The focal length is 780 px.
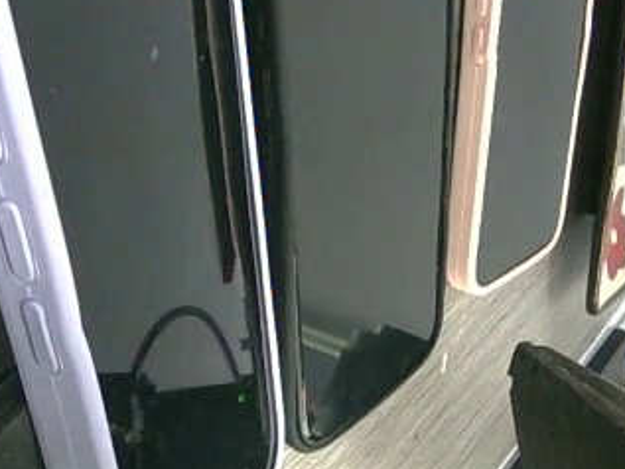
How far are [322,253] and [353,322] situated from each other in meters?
0.028

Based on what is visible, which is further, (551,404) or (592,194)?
(592,194)

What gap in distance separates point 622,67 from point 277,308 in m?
0.200

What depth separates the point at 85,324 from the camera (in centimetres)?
11.4

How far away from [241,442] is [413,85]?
10.2 centimetres

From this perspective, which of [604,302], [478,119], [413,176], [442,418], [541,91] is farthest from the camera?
[604,302]

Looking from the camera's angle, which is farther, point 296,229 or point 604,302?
point 604,302

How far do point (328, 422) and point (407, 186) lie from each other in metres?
0.069

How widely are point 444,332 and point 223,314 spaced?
142 millimetres

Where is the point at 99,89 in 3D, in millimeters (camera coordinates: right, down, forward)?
(-31, -21, 113)

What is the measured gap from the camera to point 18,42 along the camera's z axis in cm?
9.7

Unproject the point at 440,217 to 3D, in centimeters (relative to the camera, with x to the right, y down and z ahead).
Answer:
(4.0, -0.5, 24.1)

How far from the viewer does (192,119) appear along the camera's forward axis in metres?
0.135

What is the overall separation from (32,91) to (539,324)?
0.985ft

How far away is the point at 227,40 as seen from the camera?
141 millimetres

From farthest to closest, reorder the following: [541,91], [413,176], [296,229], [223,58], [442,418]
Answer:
[442,418] → [541,91] → [413,176] → [296,229] → [223,58]

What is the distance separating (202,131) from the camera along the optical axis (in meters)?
0.138

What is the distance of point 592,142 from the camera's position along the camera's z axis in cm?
34.0

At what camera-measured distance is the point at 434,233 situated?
0.236m

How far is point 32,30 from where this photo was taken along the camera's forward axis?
10.0cm

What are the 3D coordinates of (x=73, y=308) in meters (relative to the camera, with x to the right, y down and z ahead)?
(-0.034, 0.010, 0.109)

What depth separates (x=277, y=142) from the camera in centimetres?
16.9

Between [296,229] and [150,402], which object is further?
[296,229]
